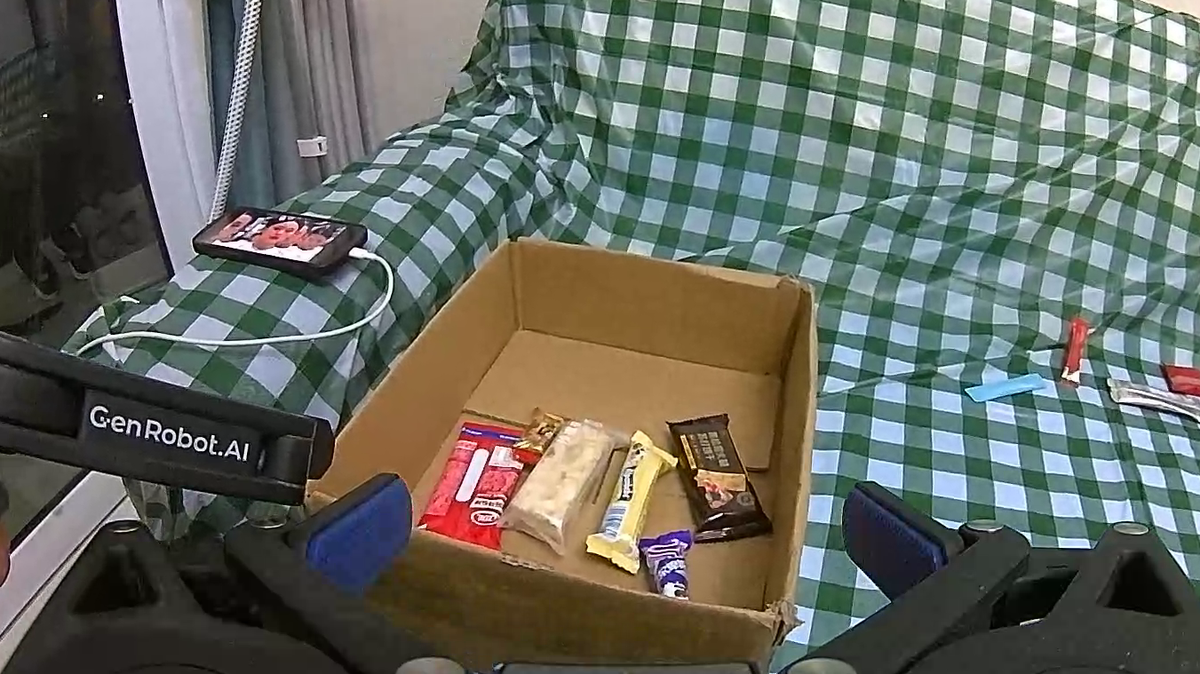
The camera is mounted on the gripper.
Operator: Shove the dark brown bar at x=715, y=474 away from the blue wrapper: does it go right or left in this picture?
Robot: Left
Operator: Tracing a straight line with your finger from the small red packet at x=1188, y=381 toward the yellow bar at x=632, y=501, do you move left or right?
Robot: Left
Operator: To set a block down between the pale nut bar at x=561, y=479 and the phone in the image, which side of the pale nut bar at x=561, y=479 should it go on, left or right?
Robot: Left
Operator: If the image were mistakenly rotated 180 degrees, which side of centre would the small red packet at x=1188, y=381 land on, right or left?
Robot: Left
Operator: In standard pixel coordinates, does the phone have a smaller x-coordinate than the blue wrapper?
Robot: Yes
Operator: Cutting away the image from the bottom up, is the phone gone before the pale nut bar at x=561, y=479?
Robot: No
